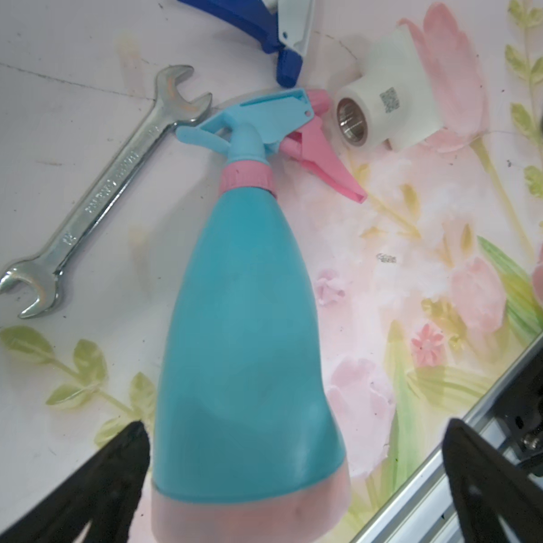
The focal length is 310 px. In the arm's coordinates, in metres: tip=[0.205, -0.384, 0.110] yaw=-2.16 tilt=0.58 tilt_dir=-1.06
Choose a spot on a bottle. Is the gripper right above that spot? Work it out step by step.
Bottle: at (251, 478)
Spot straight below the gripper: (286, 420)
Gap right in the picture ≈ -0.013 m
Gap up in the picture ≈ -0.015 m
Picture right, in the arm's axes = (cos(yaw), sin(yaw)) = (cos(-2.16), sin(-2.16)) = (-0.556, -0.831)
Picture up, in the arm's axes = (-sin(yaw), cos(yaw)) = (0.831, -0.556)
Move = gap right · picture right + gap up · picture up = -0.013 · (-0.556, -0.831) + (-0.015) · (0.831, -0.556) = (-0.005, 0.019) m
New position = tip + move = (0.205, -0.384) + (-0.005, 0.019) = (0.200, -0.365) m
Length of the move = √((-0.005)² + 0.019²) = 0.01965 m
Lined up (within 0.02 m)? 0.01965 < 0.02, so yes
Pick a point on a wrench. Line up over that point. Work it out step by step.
Wrench: at (37, 270)
Spot straight below the gripper: (286, 420)
Gap right in the picture ≈ -0.110 m
Gap up in the picture ≈ 0.051 m
Picture right, in the arm's axes = (cos(yaw), sin(yaw)) = (cos(-2.16), sin(-2.16)) = (-0.556, -0.831)
Picture up, in the arm's axes = (-sin(yaw), cos(yaw)) = (0.831, -0.556)
Move = gap right · picture right + gap up · picture up = -0.110 · (-0.556, -0.831) + 0.051 · (0.831, -0.556) = (0.104, 0.063) m
New position = tip + move = (0.205, -0.384) + (0.104, 0.063) = (0.309, -0.321) m
Length of the move = √(0.104² + 0.063²) = 0.122 m
Lined up before the move (within 0.02 m)? 0.122 ≥ 0.02, so no
